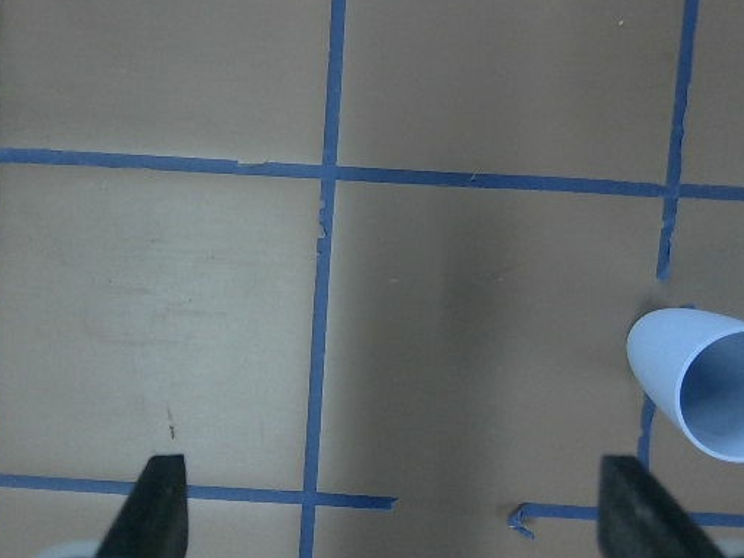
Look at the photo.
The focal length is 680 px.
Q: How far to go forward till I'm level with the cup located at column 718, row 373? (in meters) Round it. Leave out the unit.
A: 0.30
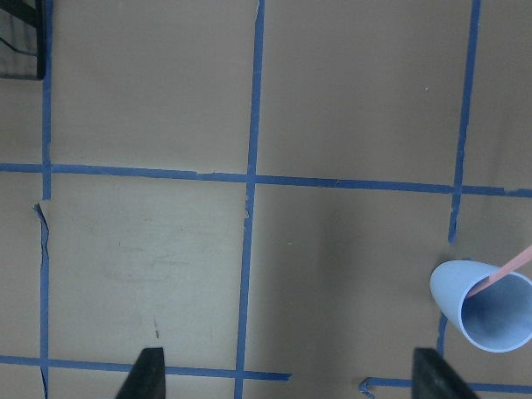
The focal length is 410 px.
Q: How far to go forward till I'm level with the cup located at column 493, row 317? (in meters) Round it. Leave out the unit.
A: 0.27
